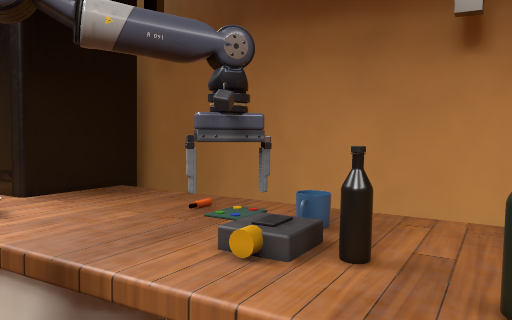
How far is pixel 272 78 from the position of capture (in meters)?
1.839

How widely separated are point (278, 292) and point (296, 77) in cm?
122.3

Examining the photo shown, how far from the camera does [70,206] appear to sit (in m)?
1.452

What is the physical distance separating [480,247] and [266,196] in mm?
998

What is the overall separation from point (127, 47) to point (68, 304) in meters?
0.623

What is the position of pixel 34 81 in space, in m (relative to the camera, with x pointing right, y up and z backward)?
(-0.845, 0.300, -1.625)

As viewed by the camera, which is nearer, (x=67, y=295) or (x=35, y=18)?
(x=67, y=295)

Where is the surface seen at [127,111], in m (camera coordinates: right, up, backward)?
(-0.615, 0.232, -2.037)

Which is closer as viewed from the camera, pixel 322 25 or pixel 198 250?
pixel 198 250

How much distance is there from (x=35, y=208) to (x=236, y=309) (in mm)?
1030

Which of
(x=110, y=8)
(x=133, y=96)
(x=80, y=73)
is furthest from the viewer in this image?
(x=133, y=96)

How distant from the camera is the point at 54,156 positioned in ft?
5.622

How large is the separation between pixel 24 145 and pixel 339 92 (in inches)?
48.30

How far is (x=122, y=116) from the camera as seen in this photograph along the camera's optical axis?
201.1 cm

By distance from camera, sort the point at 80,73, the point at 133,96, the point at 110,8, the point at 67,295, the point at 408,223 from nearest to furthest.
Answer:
the point at 110,8, the point at 67,295, the point at 408,223, the point at 80,73, the point at 133,96

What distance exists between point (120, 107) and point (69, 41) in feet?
1.215

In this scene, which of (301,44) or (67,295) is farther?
(301,44)

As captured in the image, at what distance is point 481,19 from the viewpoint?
56.56 inches

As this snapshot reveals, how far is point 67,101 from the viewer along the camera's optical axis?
1.753m

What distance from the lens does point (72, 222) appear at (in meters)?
1.205

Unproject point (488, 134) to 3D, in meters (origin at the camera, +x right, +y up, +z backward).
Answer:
(0.788, 0.086, -1.443)

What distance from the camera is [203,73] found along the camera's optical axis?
79.47 inches

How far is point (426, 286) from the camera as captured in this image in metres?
0.747
